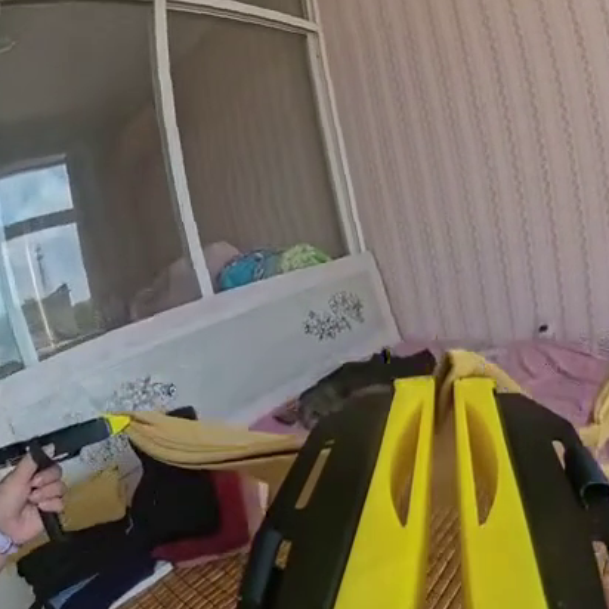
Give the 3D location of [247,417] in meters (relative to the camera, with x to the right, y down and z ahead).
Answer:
(-0.233, 0.425, 1.600)

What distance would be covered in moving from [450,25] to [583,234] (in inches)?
45.00

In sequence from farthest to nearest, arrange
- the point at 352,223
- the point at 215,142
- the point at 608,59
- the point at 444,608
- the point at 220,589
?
the point at 352,223
the point at 215,142
the point at 608,59
the point at 220,589
the point at 444,608

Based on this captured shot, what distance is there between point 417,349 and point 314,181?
1.04 meters

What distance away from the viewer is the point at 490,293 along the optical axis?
5.995 ft

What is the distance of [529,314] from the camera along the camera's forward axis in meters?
1.71

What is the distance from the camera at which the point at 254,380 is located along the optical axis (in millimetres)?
1672

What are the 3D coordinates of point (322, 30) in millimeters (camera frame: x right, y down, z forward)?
(-2, -1535, 2138)

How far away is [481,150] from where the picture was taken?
1.69 meters

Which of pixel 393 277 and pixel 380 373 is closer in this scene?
pixel 380 373

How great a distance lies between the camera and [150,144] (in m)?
1.64

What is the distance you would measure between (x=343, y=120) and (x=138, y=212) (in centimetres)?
117.1

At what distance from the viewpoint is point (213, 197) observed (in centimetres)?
185.1

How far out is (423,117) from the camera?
72.74 inches

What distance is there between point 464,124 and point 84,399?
1832 millimetres

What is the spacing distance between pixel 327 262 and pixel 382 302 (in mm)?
382

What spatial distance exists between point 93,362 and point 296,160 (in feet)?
4.53

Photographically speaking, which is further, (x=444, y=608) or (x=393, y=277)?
(x=393, y=277)

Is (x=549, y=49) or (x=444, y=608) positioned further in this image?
(x=549, y=49)

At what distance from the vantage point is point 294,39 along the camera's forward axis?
2143 millimetres

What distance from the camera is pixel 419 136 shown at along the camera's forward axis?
74.26 inches

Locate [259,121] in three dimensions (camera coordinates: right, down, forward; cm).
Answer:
(-25.9, -88.9, 201.7)

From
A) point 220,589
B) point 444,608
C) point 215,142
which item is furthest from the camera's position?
point 215,142
